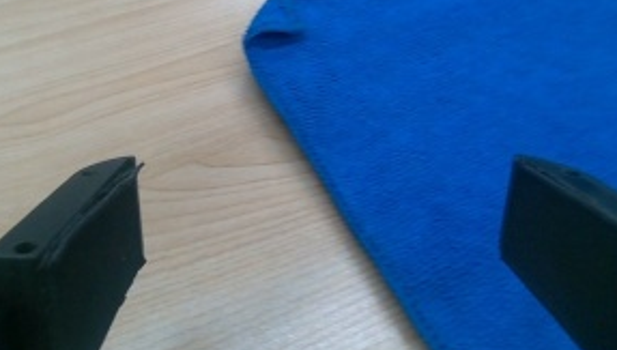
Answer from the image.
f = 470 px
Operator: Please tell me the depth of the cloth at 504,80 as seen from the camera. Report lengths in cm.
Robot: 21.1
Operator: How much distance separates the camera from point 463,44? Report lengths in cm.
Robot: 22.3
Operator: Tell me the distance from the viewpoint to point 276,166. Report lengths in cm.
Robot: 17.6
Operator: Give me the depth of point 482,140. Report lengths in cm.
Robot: 18.9
